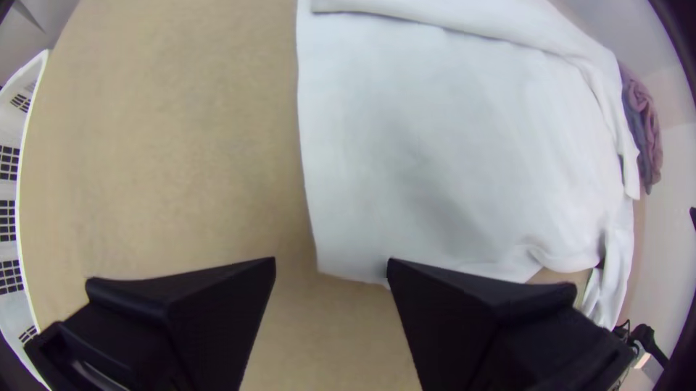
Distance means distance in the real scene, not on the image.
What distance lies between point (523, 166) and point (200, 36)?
0.27 meters

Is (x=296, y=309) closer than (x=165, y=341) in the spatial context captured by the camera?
No

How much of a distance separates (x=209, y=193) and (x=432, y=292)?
4.96 inches

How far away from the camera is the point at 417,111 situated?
0.15 meters

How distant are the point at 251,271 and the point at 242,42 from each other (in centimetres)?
14.6

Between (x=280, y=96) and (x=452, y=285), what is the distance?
5.23 inches

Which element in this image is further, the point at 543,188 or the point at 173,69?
the point at 543,188

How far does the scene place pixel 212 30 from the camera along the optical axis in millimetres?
134

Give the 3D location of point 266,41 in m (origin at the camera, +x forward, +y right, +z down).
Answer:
(0.138, -0.042, -0.105)

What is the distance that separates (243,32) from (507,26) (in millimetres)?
235

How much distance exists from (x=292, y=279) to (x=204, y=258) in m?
0.06

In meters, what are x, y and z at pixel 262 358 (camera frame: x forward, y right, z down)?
(0.138, -0.045, 0.105)

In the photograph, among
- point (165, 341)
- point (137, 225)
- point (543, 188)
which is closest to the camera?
point (165, 341)

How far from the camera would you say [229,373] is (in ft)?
0.20

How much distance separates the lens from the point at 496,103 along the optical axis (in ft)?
0.50

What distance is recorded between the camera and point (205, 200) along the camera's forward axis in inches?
5.31

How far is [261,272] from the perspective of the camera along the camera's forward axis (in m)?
0.09

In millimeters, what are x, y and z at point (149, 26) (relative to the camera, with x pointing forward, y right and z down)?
(128, -151, -146)

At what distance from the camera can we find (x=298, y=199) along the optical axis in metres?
0.14

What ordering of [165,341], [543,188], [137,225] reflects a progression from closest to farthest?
[165,341]
[137,225]
[543,188]

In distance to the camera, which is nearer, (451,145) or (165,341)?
(165,341)

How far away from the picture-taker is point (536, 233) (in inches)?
5.88

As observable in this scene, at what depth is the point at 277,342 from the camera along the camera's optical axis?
0.14 metres
